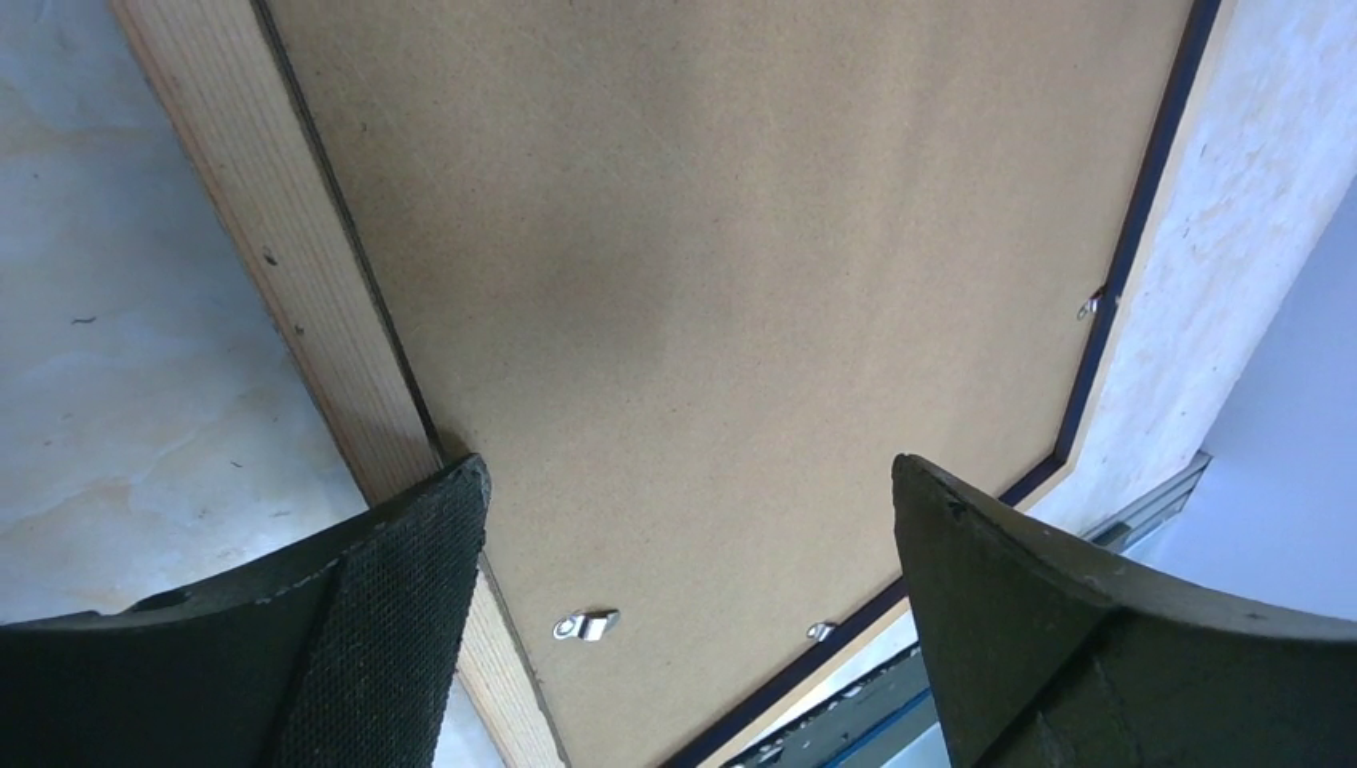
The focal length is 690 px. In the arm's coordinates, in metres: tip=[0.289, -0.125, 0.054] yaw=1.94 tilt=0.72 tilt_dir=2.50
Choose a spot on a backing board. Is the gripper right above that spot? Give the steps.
Backing board: pixel (732, 220)
Where the gripper would land: (612, 411)
Offset right in the image ≈ 0.034 m
Offset up in the image ≈ 0.043 m
Image right, in the arm's axes = (cos(yaw), sin(yaw)) = (cos(1.94), sin(1.94)) = (-0.361, 0.933)
Image up, in the arm's axes = (-sin(yaw), cos(yaw)) = (-0.933, -0.361)
Move = offset right × image right + offset up × image up = 0.034 × (-0.361, 0.933) + 0.043 × (-0.933, -0.361) = (-0.052, 0.016) m
Target = tip + move = (0.289, -0.125) + (-0.052, 0.016) = (0.237, -0.109) m
Length of the move = √((-0.052)² + 0.016²) = 0.054 m
Lined up (within 0.02 m)? 0.054 ≥ 0.02, so no
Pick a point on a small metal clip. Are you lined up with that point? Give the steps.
Small metal clip: pixel (581, 624)
Where the gripper would land: (612, 411)
Offset right in the image ≈ -0.012 m
Offset up in the image ≈ -0.070 m
Image right, in the arm's axes = (cos(yaw), sin(yaw)) = (cos(1.94), sin(1.94)) = (-0.361, 0.933)
Image up, in the arm's axes = (-sin(yaw), cos(yaw)) = (-0.933, -0.361)
Move = offset right × image right + offset up × image up = -0.012 × (-0.361, 0.933) + (-0.070) × (-0.933, -0.361) = (0.070, 0.014) m
Target = tip + move = (0.289, -0.125) + (0.070, 0.014) = (0.359, -0.111) m
Length of the move = √(0.070² + 0.014²) = 0.071 m
Lined up (within 0.02 m)? 0.071 ≥ 0.02, so no
